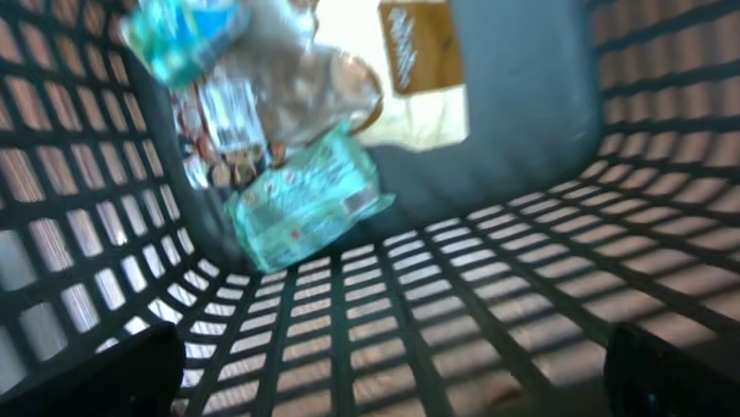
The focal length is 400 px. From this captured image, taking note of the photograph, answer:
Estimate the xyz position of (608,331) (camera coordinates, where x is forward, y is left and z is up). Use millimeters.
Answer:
(164, -100, -51)

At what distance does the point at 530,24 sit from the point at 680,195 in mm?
179

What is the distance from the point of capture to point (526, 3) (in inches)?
12.76

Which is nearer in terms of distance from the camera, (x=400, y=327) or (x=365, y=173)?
(x=400, y=327)

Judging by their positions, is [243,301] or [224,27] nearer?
[224,27]

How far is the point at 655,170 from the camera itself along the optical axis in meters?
0.274

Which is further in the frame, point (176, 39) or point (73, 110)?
point (176, 39)

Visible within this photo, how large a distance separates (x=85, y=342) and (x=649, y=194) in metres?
0.342

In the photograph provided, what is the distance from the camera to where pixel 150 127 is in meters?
0.304

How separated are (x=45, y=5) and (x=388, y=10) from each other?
21.2 cm

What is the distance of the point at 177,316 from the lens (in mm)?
252

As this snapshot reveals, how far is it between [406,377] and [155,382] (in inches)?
4.53

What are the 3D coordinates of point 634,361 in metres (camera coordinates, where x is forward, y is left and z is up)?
(0.072, -0.049, -0.028)

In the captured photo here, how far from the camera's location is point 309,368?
0.649ft

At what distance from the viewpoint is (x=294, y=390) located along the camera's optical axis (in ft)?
0.607

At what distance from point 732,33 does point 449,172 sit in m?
0.195

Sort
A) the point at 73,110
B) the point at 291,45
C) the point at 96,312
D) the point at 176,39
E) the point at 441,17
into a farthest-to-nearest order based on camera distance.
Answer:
the point at 441,17 > the point at 291,45 > the point at 176,39 > the point at 73,110 > the point at 96,312

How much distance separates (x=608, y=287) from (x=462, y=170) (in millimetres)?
172

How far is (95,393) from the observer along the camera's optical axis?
69 millimetres

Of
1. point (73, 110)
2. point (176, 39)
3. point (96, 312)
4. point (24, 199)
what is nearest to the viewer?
point (24, 199)

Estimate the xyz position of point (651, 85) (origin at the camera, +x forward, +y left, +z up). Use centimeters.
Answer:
(27.7, -20.1, 8.8)

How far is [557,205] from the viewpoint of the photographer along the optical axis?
0.969 ft

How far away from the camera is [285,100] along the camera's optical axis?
0.972 ft
